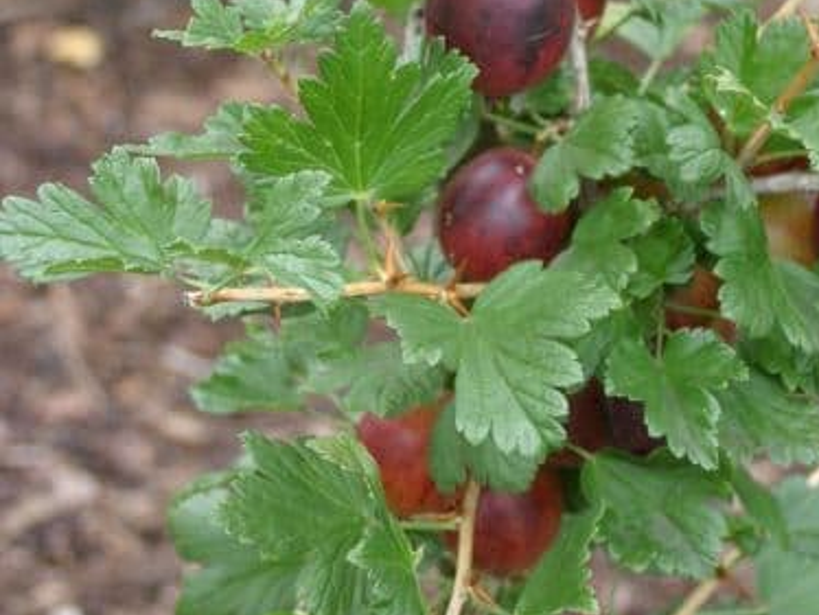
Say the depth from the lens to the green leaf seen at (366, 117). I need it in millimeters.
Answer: Roughly 462mm.
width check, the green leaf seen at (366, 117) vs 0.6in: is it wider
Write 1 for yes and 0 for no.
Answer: 1
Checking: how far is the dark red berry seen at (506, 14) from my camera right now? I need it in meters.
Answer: 0.470m from the camera.
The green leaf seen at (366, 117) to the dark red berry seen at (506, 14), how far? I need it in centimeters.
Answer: It comes to 2.8cm.
